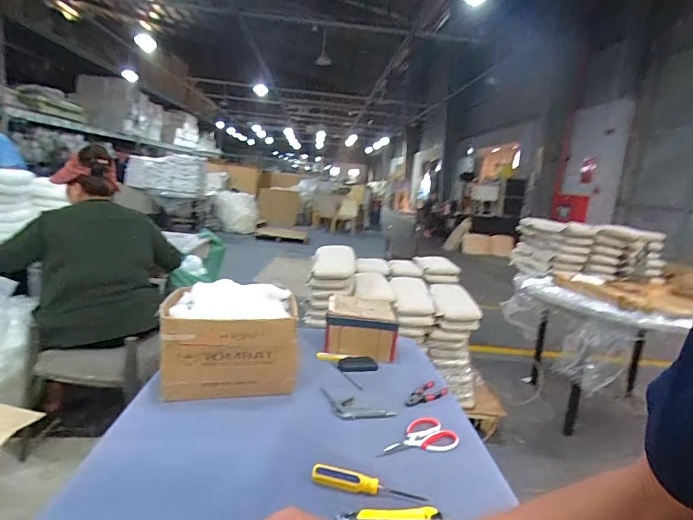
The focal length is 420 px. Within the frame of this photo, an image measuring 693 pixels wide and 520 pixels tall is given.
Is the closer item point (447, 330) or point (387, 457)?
point (387, 457)

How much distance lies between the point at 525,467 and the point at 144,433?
6.785 feet

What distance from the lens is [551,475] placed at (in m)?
2.211

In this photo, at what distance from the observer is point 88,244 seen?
6.020 ft

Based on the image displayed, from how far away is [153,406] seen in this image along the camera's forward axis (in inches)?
36.46

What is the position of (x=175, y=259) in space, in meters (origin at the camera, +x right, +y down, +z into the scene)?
(-0.936, -0.004, 2.310)

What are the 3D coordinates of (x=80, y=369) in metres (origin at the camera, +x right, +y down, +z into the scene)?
(-1.086, 0.448, 1.722)

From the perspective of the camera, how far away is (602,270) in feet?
7.907

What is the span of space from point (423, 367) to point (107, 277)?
4.953 ft

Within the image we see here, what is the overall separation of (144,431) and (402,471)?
0.502 meters

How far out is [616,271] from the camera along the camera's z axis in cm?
241.2

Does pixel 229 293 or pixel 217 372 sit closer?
pixel 217 372

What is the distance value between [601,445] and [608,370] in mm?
484

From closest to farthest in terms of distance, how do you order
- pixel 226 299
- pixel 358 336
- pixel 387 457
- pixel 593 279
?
pixel 387 457
pixel 226 299
pixel 358 336
pixel 593 279

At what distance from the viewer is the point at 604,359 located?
2167 millimetres

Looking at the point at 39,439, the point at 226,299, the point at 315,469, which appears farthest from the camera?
the point at 39,439

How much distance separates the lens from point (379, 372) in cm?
118.0

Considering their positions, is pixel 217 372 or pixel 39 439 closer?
pixel 217 372

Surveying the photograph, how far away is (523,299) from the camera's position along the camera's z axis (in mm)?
2441

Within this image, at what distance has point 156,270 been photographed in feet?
7.124

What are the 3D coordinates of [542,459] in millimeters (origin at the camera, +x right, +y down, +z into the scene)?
(1044, 1059, 2241)

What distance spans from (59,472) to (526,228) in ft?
9.148

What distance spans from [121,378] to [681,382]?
186.2 cm
